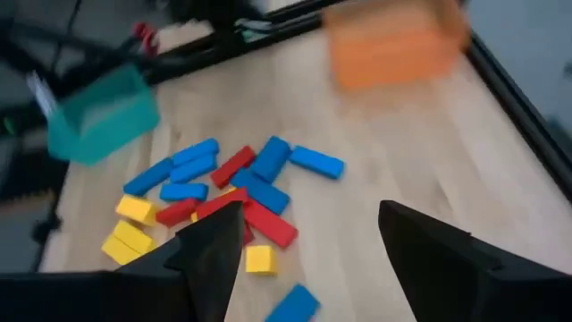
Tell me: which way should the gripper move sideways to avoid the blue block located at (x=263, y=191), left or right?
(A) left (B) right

B

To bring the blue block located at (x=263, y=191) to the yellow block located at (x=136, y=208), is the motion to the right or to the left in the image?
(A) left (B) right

A

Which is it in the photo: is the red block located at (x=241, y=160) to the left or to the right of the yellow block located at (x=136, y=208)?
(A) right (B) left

A

